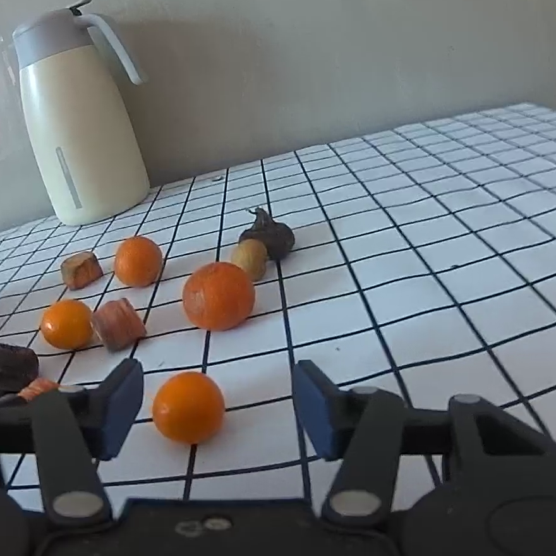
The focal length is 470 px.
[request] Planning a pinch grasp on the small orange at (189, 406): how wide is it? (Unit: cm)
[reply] 3.1
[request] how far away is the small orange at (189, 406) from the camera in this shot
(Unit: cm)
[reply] 18.4
